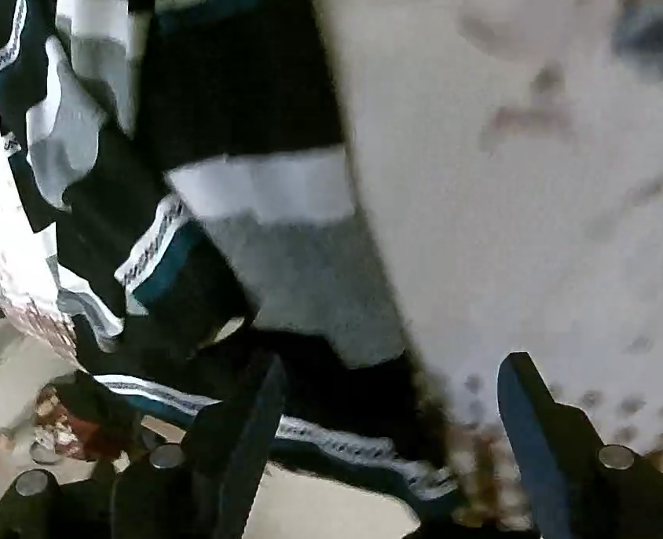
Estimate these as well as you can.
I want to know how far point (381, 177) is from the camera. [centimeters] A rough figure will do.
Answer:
It's about 25 cm away.
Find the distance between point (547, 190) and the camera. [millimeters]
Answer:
That's 199 mm.
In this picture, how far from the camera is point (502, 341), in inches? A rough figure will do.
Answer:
Estimated at 10 in.
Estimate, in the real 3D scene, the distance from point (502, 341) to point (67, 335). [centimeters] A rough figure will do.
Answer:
They're about 73 cm apart.
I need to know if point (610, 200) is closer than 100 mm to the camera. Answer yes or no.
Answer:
No
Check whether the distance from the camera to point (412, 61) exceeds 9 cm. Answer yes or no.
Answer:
Yes
